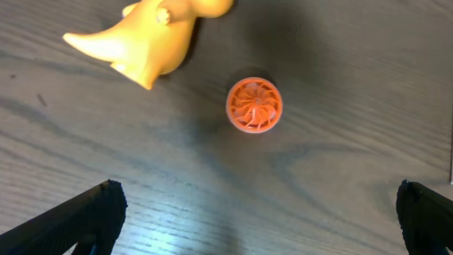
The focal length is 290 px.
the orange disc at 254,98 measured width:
0.051 metres
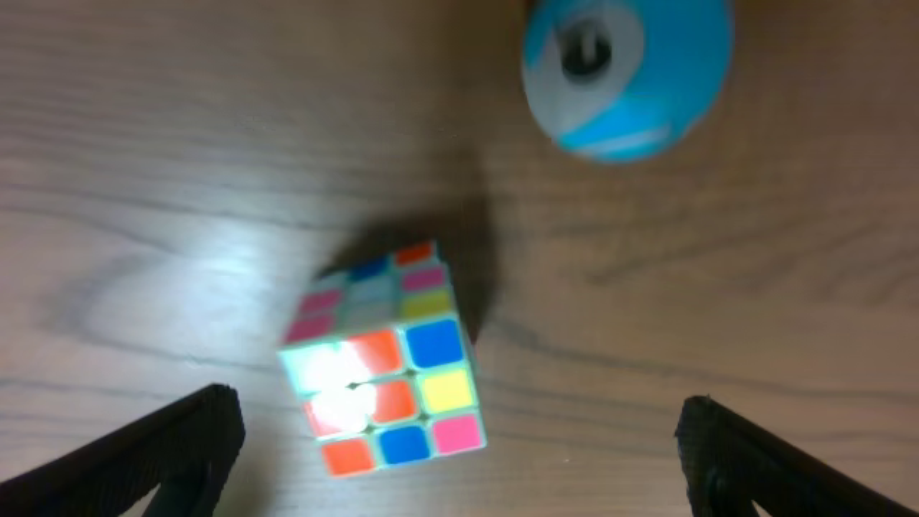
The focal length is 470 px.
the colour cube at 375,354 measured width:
0.057 metres
